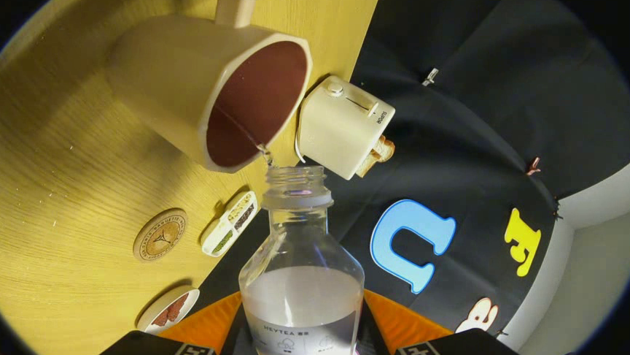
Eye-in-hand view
> I'd like to know the distance between the round wooden coaster seen at [160, 234] and the point at [339, 173]. (Unit: millimetres)
406
> Say how far the cup seen at [208, 93] is from the point at [222, 77]. (Unit: millimetres)
8
> What's the distance from my viewpoint to the point at [354, 99]? (Unit: millimetres)
415
